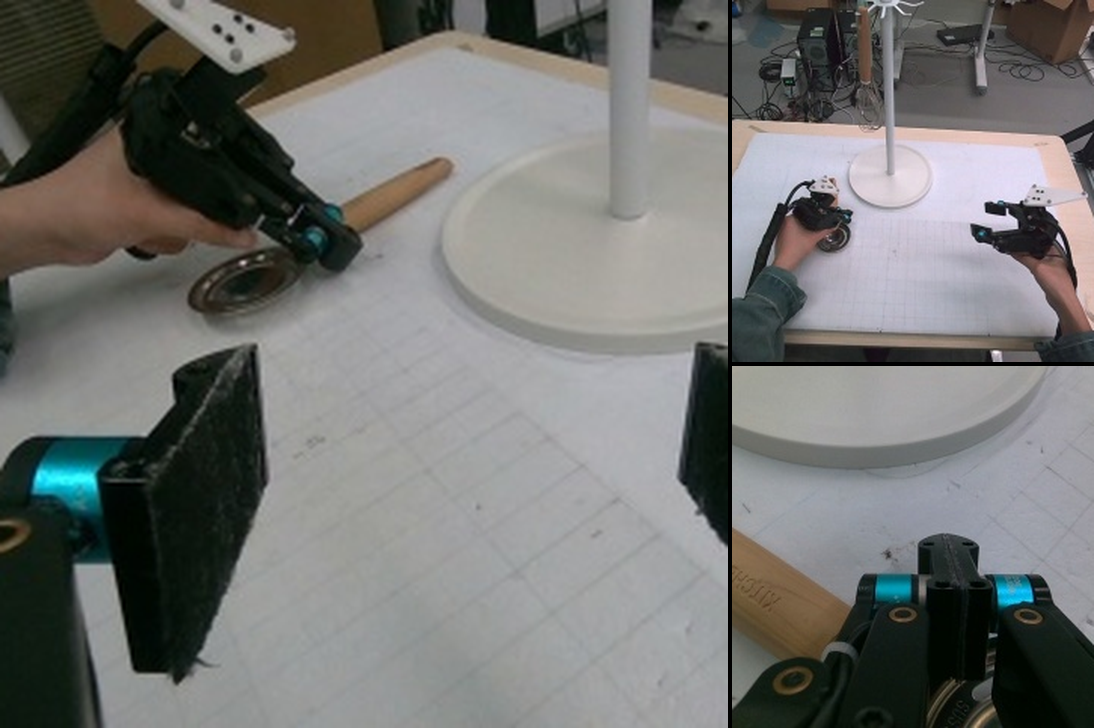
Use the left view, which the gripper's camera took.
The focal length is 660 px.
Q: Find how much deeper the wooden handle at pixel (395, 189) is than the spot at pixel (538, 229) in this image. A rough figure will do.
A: 0.06 meters
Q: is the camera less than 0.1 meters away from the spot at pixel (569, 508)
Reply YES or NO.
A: NO
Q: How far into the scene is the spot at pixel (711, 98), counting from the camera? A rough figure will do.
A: 0.48 meters
